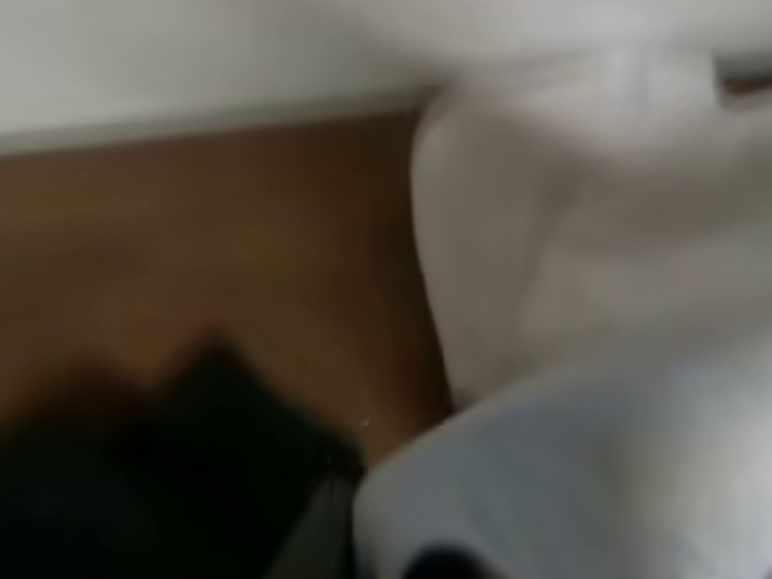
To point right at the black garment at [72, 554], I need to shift 150 millimeters left and 231 millimeters down.
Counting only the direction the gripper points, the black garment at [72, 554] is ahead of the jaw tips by 202 millimeters.
